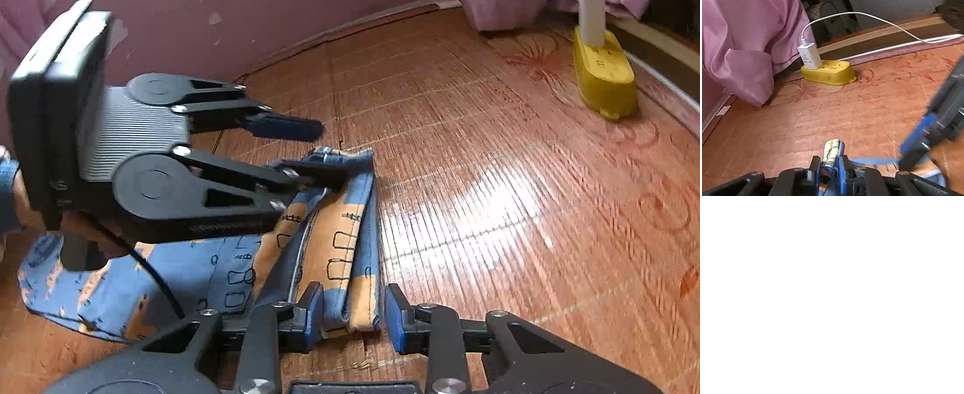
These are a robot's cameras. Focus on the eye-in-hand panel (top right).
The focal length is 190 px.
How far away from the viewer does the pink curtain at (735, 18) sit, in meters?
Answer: Roughly 0.475m.
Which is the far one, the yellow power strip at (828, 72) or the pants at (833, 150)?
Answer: The yellow power strip.
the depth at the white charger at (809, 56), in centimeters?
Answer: Roughly 43.2cm.
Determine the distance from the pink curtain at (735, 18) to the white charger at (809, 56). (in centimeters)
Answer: Roughly 27.3cm.
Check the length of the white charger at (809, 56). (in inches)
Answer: Roughly 2.5in.
